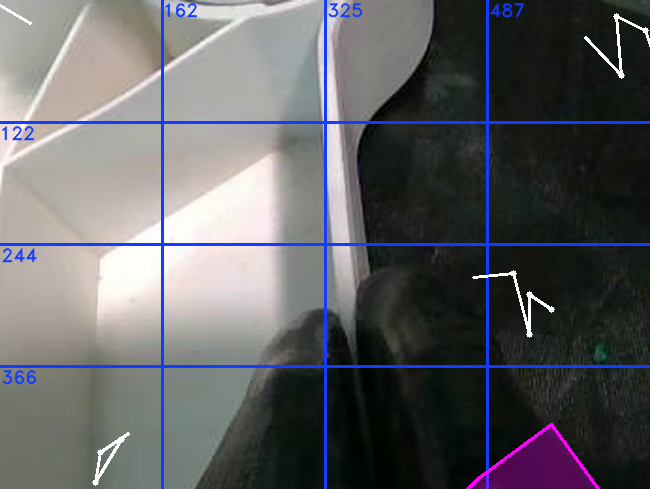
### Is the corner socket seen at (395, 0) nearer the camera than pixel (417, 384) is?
no

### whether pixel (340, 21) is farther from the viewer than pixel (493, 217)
no

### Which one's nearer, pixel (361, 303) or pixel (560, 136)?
pixel (361, 303)

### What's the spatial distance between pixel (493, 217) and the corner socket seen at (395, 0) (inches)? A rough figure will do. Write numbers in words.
two inches

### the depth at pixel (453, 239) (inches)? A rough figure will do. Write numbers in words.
six inches

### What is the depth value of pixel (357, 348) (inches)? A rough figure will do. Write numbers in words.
three inches

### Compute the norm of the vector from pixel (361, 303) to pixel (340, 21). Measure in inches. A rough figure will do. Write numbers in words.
two inches

